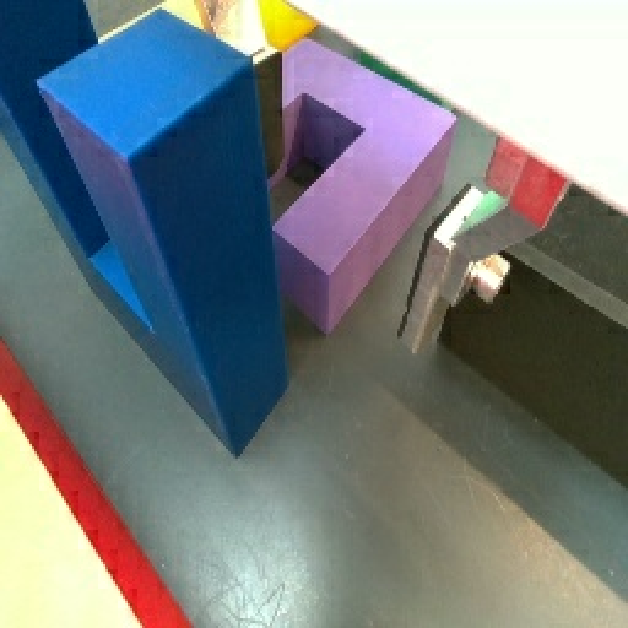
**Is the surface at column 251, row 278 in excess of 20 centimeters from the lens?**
No.

